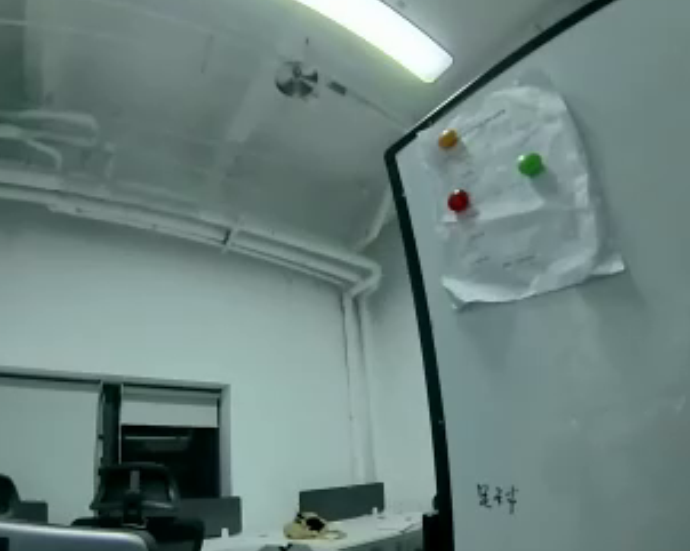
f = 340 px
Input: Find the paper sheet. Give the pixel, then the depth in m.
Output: (524, 190), 0.41 meters
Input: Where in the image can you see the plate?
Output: I can't tell, because I don't see any plate.
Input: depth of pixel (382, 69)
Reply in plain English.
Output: Roughly 2.32 meters from the viewpoint.
